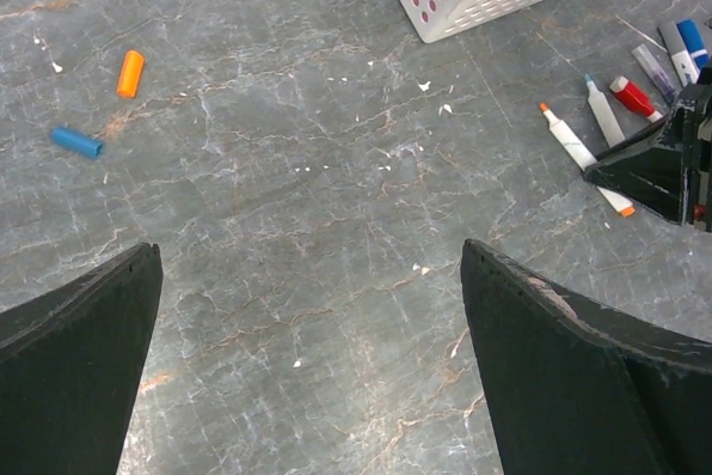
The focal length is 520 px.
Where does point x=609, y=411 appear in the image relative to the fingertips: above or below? Below.
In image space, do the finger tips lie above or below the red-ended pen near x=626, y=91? Below.
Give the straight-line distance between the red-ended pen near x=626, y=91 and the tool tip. 397 mm.
